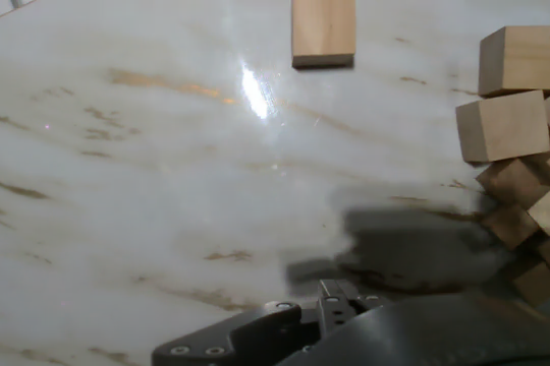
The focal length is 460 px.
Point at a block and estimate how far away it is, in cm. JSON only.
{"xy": [525, 52], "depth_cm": 35.3}
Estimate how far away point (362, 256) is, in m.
0.42
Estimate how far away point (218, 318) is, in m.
0.43
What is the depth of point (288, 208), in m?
0.42
